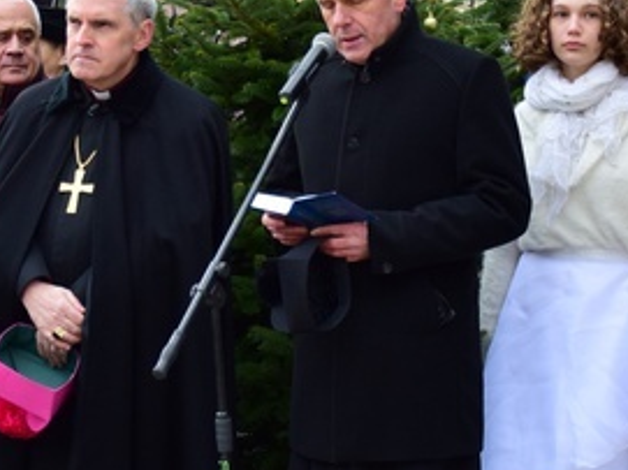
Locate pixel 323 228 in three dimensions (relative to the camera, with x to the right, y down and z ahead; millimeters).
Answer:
(25, -19, 5820)

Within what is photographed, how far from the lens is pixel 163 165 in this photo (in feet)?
20.8

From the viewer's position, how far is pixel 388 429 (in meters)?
6.02

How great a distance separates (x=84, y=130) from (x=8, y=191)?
0.98 feet

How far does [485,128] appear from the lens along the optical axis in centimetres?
612

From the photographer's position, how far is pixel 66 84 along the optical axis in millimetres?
6479

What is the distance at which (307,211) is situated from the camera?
5.69 metres

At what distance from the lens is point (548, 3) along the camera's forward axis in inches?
256

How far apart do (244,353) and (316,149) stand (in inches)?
32.3

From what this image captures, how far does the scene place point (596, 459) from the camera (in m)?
6.27

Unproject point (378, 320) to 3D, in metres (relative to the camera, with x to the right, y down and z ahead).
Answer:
(0.19, 0.25, 6.08)

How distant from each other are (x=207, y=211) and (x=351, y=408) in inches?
29.9

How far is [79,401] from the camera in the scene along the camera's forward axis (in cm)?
618

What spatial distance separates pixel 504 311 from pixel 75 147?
1.40 meters

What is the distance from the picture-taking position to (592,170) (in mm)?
6406

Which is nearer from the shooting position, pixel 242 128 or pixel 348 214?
pixel 348 214

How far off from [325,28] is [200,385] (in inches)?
51.2

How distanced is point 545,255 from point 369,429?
89 centimetres

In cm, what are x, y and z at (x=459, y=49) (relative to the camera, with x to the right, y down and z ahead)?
(43, -54, 623)
